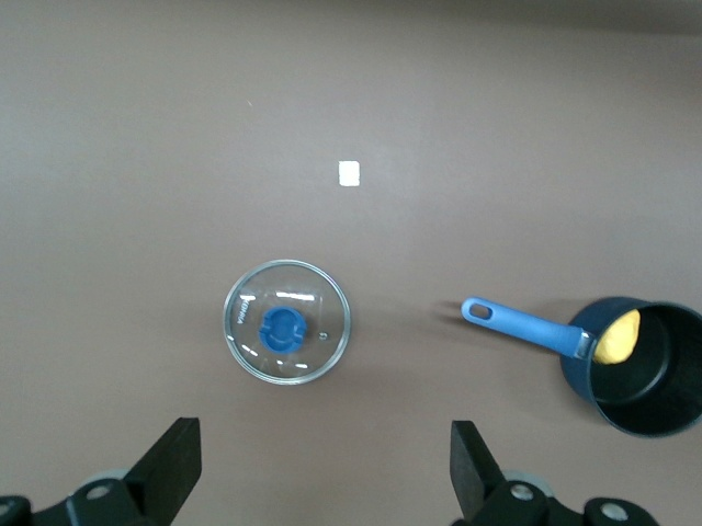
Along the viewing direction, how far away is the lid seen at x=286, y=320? 53.7cm
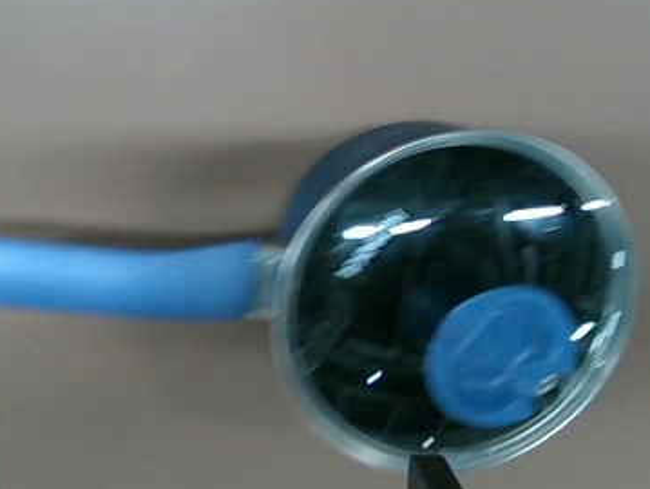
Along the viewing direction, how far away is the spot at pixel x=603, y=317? 34.1cm
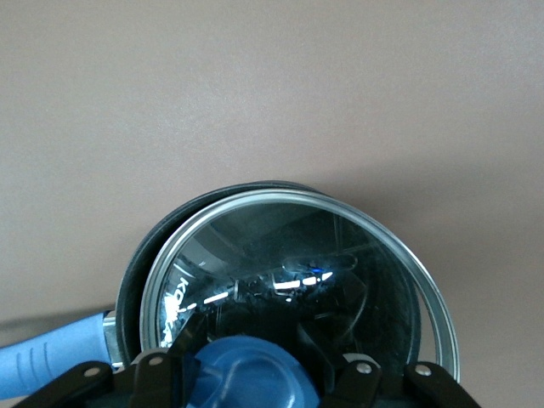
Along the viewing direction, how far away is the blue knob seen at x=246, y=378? 12.5cm
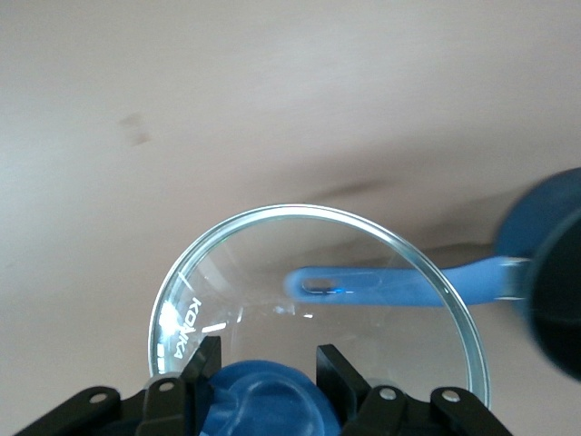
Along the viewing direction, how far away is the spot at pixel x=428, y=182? 32.0cm
